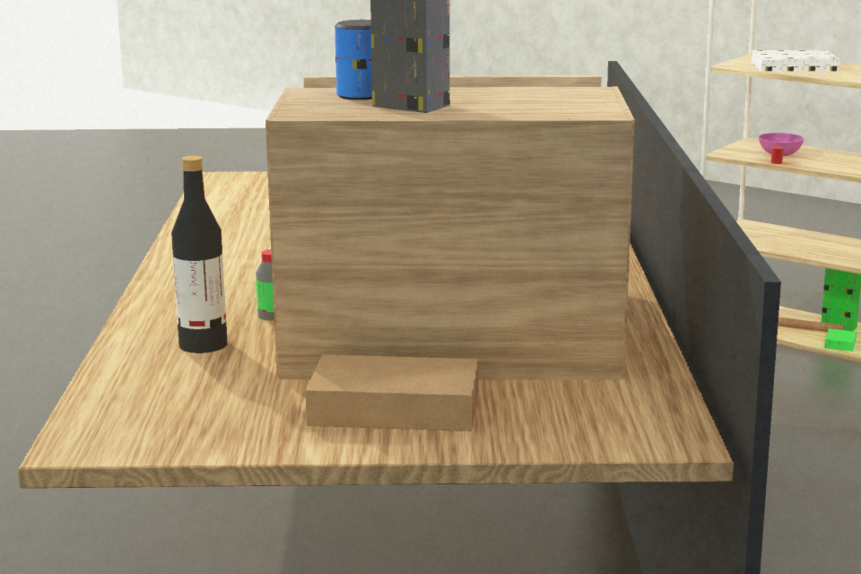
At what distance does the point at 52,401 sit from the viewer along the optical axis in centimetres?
368.5

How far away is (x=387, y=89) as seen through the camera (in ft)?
6.92

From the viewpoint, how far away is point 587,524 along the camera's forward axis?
9.981 feet

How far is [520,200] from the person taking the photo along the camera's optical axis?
206.9cm

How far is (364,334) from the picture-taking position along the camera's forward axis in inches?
84.21

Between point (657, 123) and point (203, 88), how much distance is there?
4.94m

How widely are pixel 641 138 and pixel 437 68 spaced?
82.0cm

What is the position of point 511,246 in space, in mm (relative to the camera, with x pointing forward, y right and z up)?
(2091, 116, 58)

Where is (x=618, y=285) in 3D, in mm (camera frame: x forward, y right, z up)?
(2106, 270, 2)

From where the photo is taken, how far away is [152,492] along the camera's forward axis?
3.19m

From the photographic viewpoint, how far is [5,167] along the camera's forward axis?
6039 millimetres

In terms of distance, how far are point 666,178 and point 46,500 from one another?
1.54m

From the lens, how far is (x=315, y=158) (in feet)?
6.75

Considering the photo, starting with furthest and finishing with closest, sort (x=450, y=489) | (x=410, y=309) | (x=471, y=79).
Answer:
(x=450, y=489), (x=471, y=79), (x=410, y=309)

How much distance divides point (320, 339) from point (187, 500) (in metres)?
1.14

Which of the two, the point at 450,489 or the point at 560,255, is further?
the point at 450,489

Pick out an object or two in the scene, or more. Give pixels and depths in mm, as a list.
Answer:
- can (353, 59): 2156 mm

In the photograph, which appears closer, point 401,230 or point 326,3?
point 401,230
